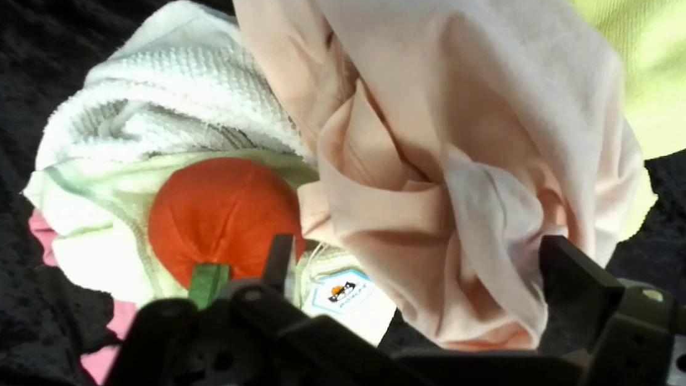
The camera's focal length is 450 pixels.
- camera range gap the spot at (72, 109) over the spot at (565, 243): 80 millimetres
- distance between the spot at (205, 215) and the spot at (225, 183): 17 millimetres
- the spot at (225, 183) depth (from camera): 211 millimetres
- the spot at (351, 381)/the spot at (192, 47) farther from lens: the spot at (192, 47)
- the spot at (205, 215) depth (from camera): 209 millimetres
- depth of the spot at (215, 99): 211 millimetres
- the spot at (215, 99)–the spot at (72, 109) distance: 81 millimetres
